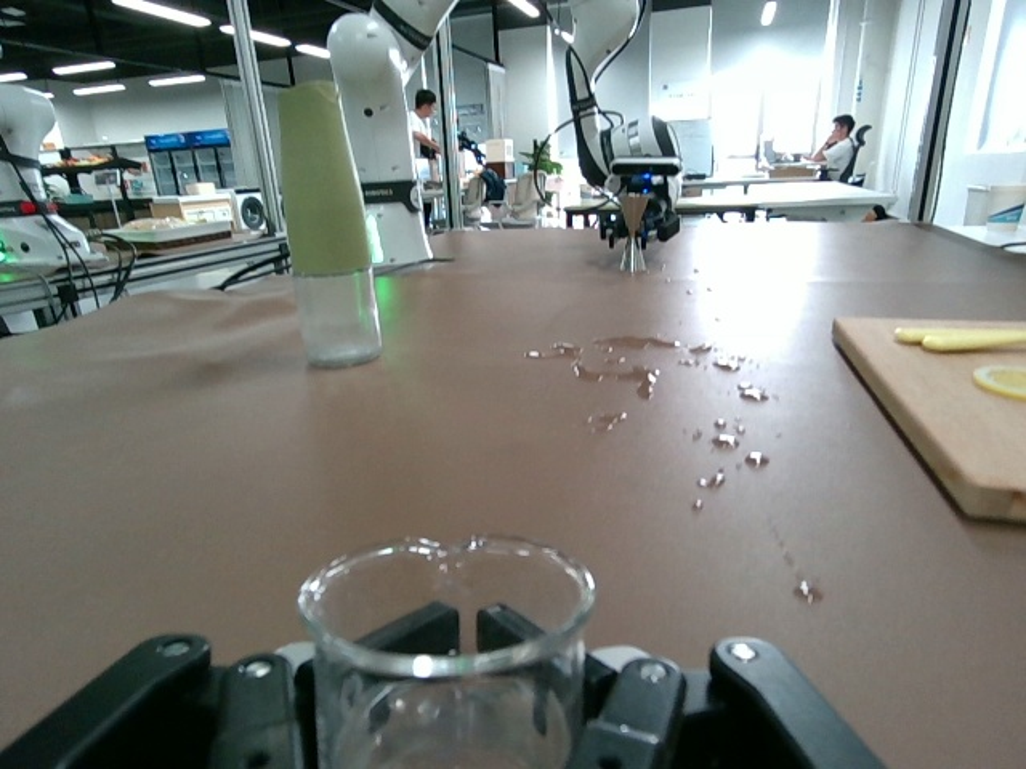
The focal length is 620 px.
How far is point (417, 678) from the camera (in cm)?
10.7
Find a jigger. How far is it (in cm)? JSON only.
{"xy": [632, 204], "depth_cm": 94.7}
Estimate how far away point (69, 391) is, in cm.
52.6
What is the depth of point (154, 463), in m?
0.384
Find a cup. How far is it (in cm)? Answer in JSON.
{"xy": [451, 644], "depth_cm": 13.3}
